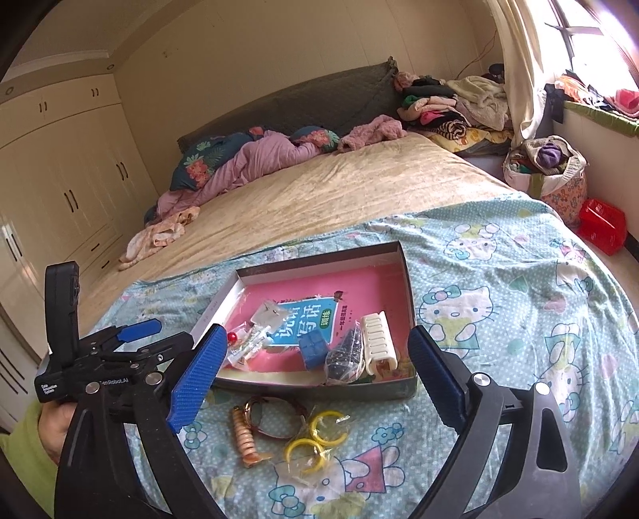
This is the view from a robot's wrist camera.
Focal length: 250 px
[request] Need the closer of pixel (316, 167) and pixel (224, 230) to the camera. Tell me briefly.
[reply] Of pixel (316, 167) and pixel (224, 230), the camera is closer to pixel (224, 230).
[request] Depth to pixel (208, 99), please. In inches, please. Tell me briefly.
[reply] Pixel (208, 99) lies at roughly 74.3 inches from the camera.
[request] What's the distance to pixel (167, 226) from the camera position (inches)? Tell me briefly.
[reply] The depth of pixel (167, 226) is 43.0 inches.
